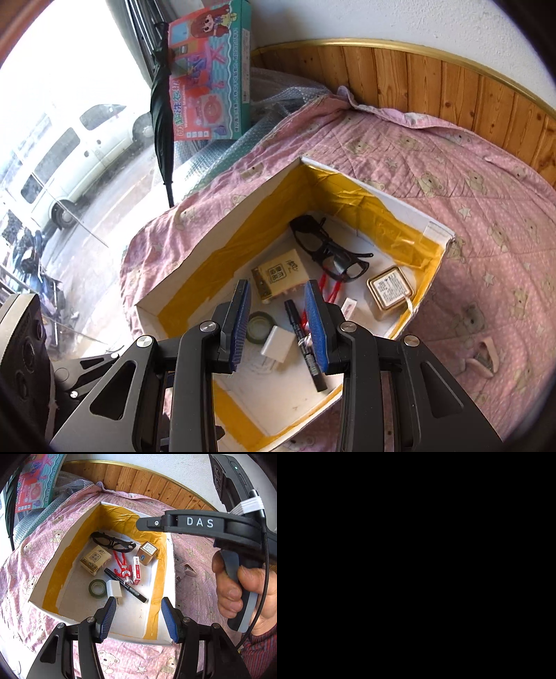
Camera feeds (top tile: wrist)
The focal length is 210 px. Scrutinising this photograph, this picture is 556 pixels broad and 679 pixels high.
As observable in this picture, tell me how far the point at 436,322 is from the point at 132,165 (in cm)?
433.2

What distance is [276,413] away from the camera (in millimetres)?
204

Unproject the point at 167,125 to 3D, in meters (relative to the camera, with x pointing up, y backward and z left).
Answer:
(0.300, -0.501, 0.306)

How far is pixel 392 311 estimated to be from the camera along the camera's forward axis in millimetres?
215

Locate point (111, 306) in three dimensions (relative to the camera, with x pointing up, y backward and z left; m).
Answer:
(-0.652, -1.359, 1.410)

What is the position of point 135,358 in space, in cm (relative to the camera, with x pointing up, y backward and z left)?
(-4.6, -5.4, 5.0)

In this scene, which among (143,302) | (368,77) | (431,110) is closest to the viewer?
(143,302)

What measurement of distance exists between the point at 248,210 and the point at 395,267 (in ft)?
0.657

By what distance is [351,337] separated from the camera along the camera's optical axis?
7.1 cm

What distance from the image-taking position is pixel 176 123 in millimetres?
629

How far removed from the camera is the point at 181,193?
553 millimetres

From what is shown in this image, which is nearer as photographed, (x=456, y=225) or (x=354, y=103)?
(x=456, y=225)

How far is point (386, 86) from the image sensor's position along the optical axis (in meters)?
0.411

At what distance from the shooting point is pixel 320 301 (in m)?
0.098

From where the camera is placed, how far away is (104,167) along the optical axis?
3.000 m

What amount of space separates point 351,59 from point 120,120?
432.4cm

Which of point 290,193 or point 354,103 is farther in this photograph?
point 354,103

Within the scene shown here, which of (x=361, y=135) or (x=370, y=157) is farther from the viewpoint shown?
(x=361, y=135)

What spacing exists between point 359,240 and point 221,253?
0.680ft

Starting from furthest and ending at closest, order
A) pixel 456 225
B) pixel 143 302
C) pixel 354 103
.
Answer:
pixel 354 103 > pixel 456 225 > pixel 143 302

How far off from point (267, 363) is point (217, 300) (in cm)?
13.0

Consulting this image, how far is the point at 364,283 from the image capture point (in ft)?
0.908

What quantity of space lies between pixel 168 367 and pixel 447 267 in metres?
0.347
